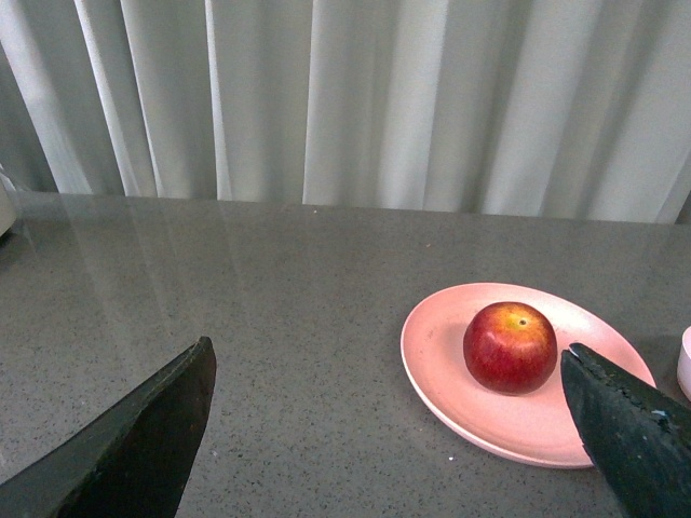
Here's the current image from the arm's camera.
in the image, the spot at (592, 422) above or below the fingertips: below
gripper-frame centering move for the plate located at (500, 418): right: 4.9 in, down: 8.9 in
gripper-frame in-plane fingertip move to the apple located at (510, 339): right: 5.1 in, down: 6.5 in
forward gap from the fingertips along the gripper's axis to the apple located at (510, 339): 8.0 in
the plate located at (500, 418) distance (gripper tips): 12.2 in
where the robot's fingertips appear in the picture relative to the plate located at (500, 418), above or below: above
